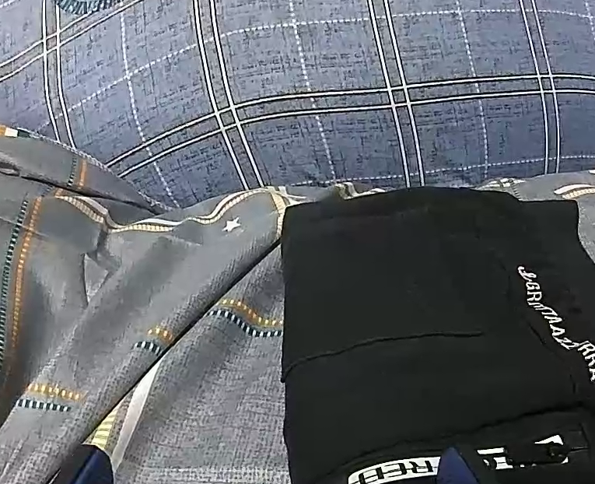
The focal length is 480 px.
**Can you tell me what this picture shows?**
A folded black garment with white lettering lies on a grey patterned cloth, with a blue checked fabric item behind it and two dark blue gripper tips at the bottom edge.

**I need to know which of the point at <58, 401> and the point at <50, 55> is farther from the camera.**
The point at <50, 55>.

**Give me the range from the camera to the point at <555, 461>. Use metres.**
0.125 metres.

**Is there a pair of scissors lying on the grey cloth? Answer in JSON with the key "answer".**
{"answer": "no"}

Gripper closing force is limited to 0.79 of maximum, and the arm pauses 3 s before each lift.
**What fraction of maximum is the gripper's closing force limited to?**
The closing force is limited to 0.79 of maximum.

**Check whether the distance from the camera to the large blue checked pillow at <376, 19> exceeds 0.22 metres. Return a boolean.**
True

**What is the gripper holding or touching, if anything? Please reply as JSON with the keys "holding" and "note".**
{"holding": null, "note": "The gripper tips are apart with nothing held between them; one tip overlaps the black garment in view, but whether it touches it is unclear."}

